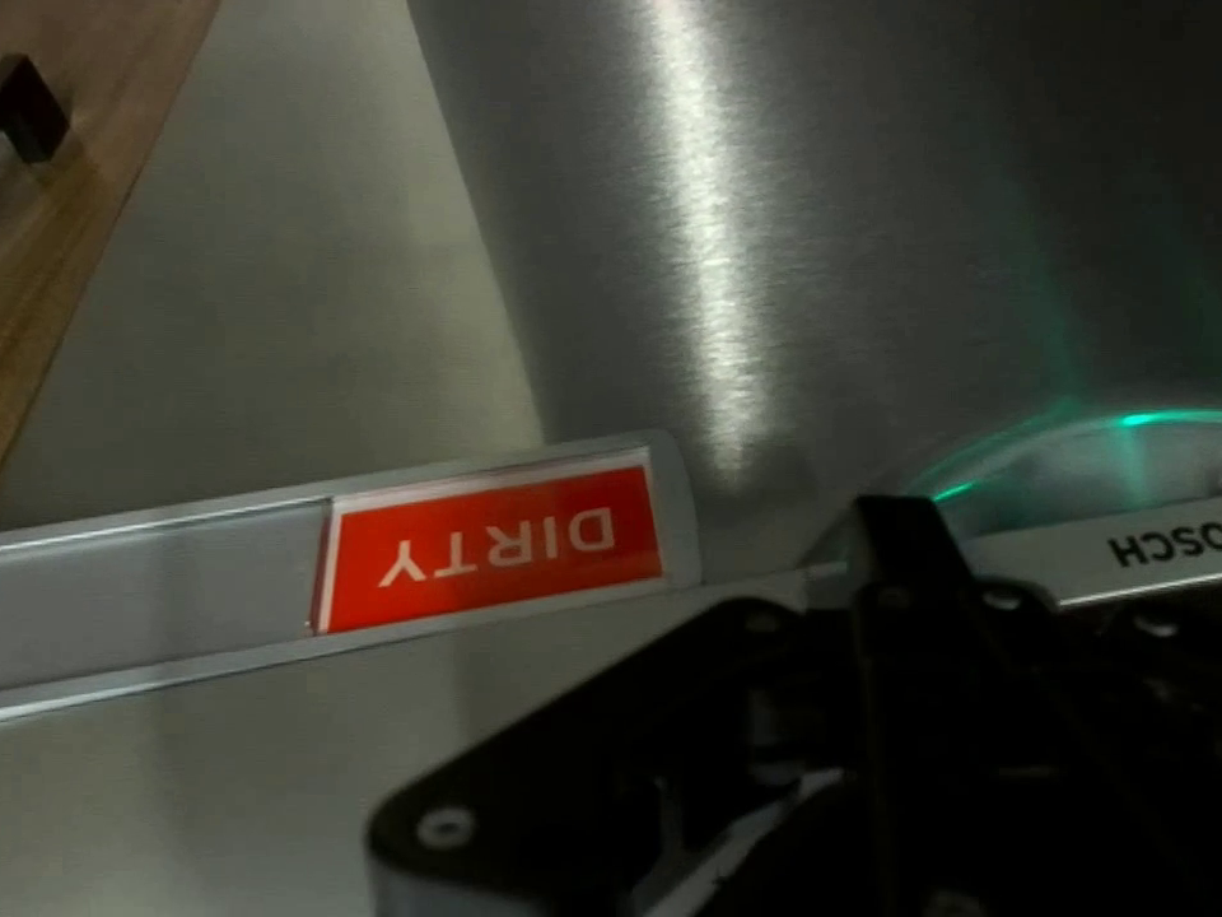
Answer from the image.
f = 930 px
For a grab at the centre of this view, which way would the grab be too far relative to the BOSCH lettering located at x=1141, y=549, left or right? Left
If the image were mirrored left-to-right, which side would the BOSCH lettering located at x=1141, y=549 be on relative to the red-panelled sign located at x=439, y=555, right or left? Left
